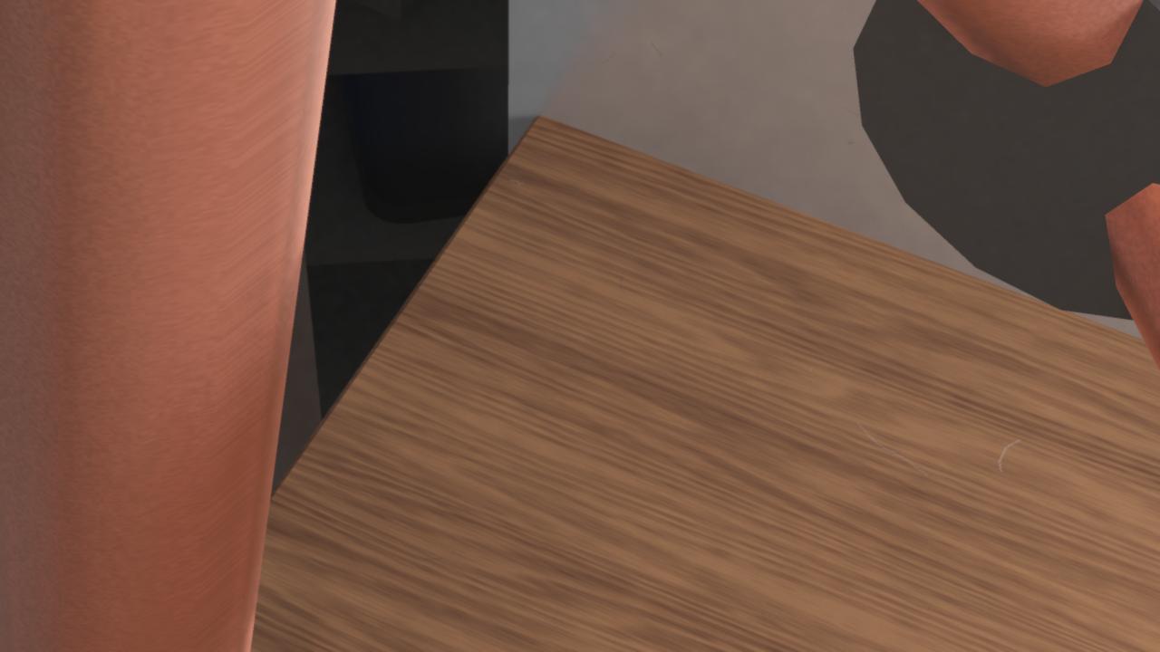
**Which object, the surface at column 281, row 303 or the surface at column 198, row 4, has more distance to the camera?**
The surface at column 281, row 303.

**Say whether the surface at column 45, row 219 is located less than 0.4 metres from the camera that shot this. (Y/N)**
Y.

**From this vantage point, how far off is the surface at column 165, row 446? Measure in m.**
Roughly 0.353 metres.

